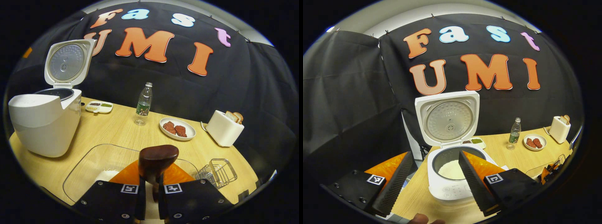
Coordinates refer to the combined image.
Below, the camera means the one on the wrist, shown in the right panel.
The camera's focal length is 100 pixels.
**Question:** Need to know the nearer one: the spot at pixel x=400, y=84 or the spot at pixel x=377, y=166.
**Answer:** spot at pixel x=377, y=166

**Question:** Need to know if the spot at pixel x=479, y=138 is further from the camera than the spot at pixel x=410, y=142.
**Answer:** Nope.

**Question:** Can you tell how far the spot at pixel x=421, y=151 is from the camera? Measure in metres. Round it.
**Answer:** 1.11

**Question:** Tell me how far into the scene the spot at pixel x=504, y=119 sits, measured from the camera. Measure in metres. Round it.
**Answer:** 0.71

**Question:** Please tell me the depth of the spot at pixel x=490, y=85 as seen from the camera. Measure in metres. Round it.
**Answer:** 0.65

